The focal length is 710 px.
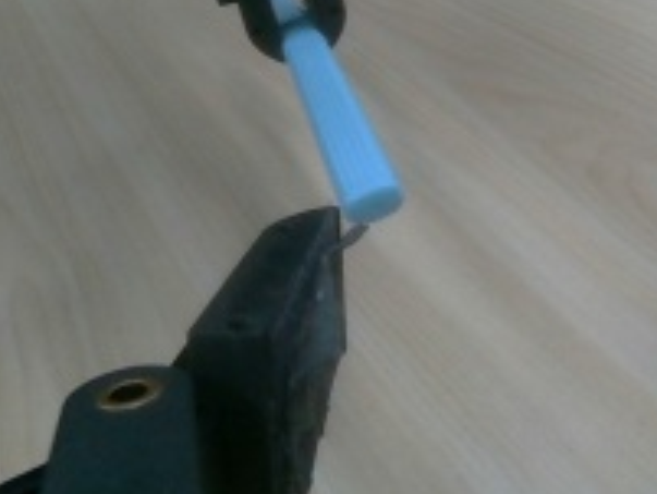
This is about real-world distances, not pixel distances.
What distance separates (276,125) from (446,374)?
0.453 ft

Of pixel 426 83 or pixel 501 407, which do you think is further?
pixel 426 83

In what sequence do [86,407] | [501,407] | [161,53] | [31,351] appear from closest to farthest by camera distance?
[86,407]
[501,407]
[31,351]
[161,53]

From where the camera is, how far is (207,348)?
73 mm

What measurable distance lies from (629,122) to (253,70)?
164mm

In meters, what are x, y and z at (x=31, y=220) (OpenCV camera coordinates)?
(-0.100, -0.009, 0.264)

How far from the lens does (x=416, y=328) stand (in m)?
0.198

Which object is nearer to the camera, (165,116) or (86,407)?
(86,407)

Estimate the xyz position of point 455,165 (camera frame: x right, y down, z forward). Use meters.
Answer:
(0.045, -0.029, 0.248)

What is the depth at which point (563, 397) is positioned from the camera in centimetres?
17.3

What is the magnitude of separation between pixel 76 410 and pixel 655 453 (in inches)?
5.37

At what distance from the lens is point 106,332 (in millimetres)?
219

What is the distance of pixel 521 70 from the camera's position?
289 mm

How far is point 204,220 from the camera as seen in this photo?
249mm

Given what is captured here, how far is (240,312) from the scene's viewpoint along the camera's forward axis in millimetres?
76

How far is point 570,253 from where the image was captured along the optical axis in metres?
0.208

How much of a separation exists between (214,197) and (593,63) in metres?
0.163

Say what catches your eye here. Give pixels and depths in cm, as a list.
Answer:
- blue stick [338,142]: 15.0 cm
